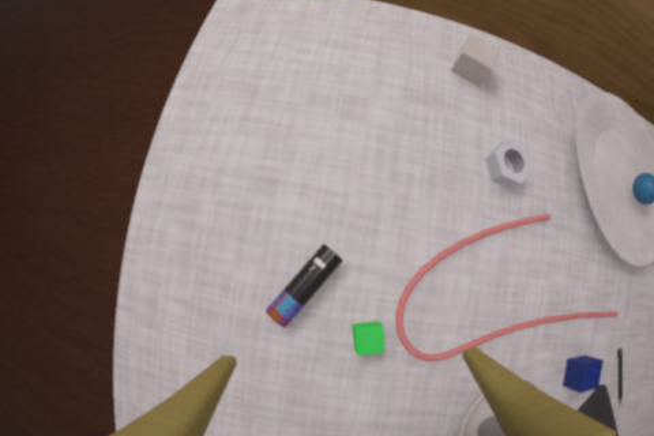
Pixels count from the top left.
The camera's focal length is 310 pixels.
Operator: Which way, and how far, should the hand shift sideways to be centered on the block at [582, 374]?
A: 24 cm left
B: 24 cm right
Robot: B
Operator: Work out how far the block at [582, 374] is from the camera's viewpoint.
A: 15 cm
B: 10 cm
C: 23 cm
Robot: C
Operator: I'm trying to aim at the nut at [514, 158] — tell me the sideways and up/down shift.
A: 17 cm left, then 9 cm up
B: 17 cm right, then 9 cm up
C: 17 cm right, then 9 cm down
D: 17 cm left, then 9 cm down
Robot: B
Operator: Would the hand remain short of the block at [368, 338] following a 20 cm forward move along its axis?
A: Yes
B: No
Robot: B
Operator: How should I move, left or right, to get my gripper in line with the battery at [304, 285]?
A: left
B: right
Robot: A
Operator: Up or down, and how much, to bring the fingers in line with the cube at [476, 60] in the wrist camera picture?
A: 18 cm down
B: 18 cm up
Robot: B
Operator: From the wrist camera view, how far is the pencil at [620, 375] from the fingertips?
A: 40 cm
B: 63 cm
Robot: A
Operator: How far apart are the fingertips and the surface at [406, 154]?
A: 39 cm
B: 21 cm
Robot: B
